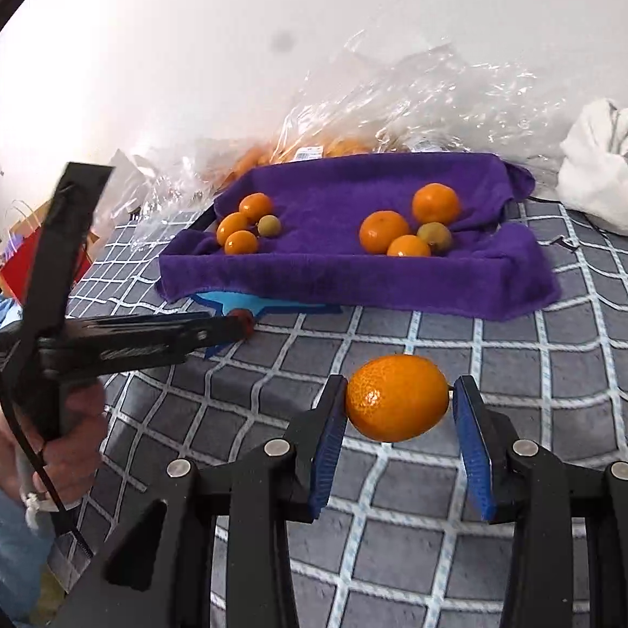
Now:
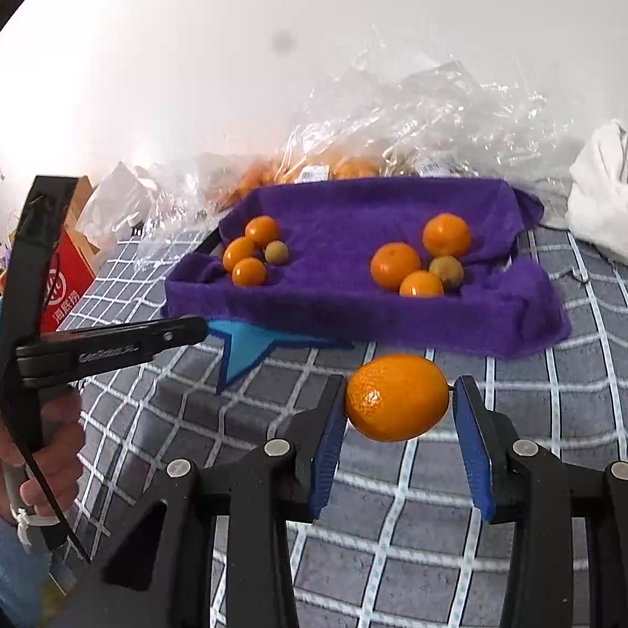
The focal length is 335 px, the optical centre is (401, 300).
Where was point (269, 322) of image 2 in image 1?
[260, 290]
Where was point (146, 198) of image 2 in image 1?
[143, 185]
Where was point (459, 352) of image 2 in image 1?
[446, 313]
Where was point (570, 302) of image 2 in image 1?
[560, 268]
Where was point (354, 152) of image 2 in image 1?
[348, 132]
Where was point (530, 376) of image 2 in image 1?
[519, 336]
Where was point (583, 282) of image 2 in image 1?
[573, 248]
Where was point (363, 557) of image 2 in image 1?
[342, 517]
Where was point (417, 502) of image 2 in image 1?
[401, 462]
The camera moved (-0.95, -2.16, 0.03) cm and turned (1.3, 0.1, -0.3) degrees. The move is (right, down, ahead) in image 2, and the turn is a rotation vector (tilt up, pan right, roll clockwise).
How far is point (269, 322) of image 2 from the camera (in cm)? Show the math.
In image 1: (260, 290)
Lens distortion: too large to triangulate
Estimated depth ≈ 25.7 cm
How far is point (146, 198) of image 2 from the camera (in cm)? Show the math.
In image 1: (143, 185)
Lens distortion: too large to triangulate
Estimated depth ≈ 52.5 cm
